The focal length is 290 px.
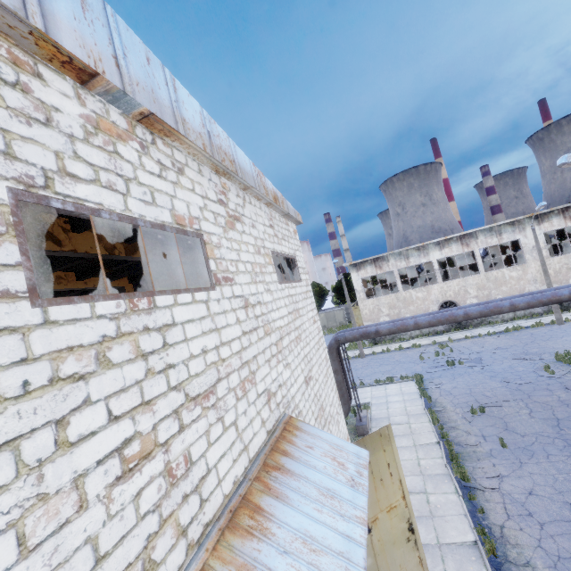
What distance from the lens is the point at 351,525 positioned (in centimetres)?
416

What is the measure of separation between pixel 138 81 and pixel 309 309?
28.4 ft

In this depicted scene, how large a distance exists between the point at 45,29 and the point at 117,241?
7.07 m

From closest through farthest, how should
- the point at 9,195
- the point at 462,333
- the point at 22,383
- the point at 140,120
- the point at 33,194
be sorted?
1. the point at 22,383
2. the point at 9,195
3. the point at 33,194
4. the point at 140,120
5. the point at 462,333

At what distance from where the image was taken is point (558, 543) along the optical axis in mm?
7484

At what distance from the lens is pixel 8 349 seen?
213cm

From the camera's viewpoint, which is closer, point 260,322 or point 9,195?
point 9,195

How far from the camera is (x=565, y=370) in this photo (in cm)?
1628

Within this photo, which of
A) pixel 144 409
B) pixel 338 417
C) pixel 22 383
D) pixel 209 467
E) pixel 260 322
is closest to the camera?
pixel 22 383

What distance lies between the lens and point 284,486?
14.8 feet

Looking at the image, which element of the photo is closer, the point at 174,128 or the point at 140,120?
the point at 140,120

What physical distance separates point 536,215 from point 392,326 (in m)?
25.7

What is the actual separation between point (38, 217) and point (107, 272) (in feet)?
7.45

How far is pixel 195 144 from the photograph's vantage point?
5.09 meters

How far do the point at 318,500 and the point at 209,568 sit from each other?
1886 mm

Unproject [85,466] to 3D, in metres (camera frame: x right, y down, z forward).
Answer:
(-1.69, 1.53, 2.42)

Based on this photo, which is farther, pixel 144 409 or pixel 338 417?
pixel 338 417

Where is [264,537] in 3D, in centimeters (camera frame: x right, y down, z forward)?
(-27, 322, 364)

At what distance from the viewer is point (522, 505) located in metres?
8.80

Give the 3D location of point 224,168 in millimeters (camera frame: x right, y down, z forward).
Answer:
(-1318, -2530, 6156)

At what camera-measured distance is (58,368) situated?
241 centimetres

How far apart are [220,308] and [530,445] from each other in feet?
45.1

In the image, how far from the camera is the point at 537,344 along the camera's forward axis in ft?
69.8
